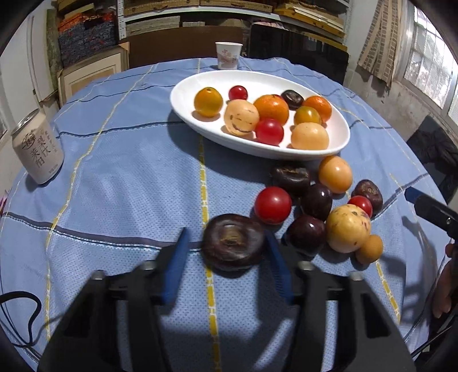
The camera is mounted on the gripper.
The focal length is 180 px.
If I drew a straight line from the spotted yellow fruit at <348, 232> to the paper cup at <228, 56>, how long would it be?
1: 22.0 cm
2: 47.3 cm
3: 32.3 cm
2
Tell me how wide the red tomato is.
2.8 cm
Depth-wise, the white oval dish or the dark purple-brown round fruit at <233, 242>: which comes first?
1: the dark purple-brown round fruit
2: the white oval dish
1
